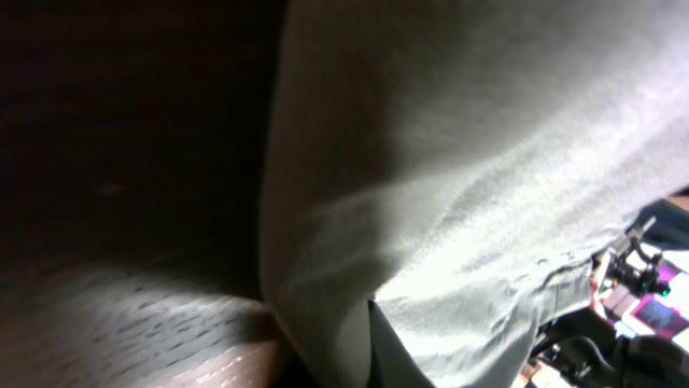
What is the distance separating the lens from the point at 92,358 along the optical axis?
6.0 cm

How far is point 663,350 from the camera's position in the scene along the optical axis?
0.37m

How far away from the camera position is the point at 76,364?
5.9 cm

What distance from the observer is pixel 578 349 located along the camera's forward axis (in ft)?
1.34

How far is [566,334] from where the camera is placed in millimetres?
419

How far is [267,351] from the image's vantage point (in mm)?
92

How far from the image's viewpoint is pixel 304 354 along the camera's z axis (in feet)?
0.22

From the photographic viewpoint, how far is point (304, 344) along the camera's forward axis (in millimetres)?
71
